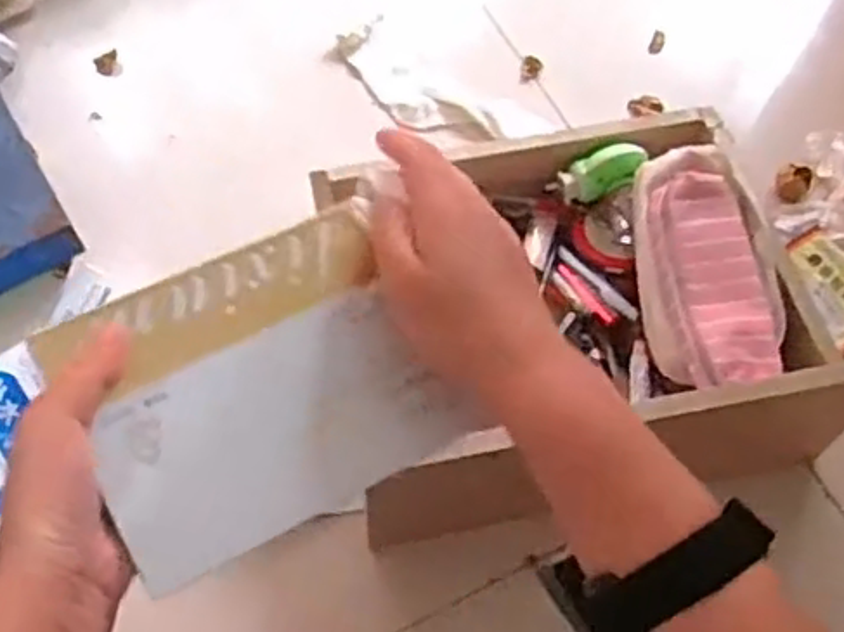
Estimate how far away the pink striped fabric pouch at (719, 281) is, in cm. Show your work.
Edges: (687, 146), (725, 386)
Real size ≈ 19.7 cm
Apparent size = √((725 - 687)² + (386 - 146)²) = 243 px
Focal length ≈ 960 px
Distance from the camera = focal length · real size / apparent size = 960 · 19.7 / 243 = 77.8 cm
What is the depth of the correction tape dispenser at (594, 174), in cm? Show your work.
Edges: (559, 194), (646, 151)
Real size ≈ 8.8 cm
Apparent size = √((646 - 559)² + (194 - 151)²) = 97 px
Distance from the camera = focal length · real size / apparent size = 960 · 8.8 / 97 = 87.1 cm
